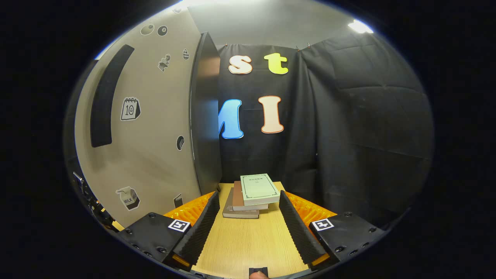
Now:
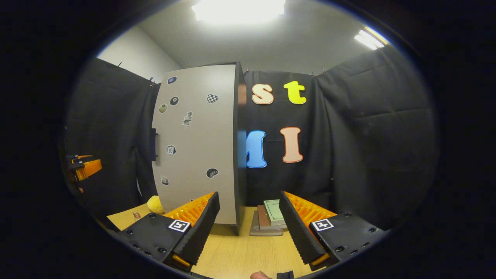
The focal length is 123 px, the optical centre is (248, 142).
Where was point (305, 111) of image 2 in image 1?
[287, 81]
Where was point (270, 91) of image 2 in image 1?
[249, 62]
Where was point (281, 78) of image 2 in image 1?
[262, 50]
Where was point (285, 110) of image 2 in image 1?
[264, 80]
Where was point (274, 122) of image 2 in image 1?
[252, 91]
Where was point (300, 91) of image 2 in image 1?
[282, 62]
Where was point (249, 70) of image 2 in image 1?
[228, 44]
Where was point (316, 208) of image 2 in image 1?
on the gripper
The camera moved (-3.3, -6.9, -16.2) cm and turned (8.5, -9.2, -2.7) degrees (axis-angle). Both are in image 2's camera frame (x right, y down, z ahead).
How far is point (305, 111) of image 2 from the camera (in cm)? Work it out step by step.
Match in image 1: (287, 81)
Lens distortion: too large to triangulate
Depth by eye ≈ 98.5 cm
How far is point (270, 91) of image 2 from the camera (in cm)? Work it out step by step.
Match in image 1: (249, 62)
Lens distortion: too large to triangulate
Depth by eye ≈ 105.0 cm
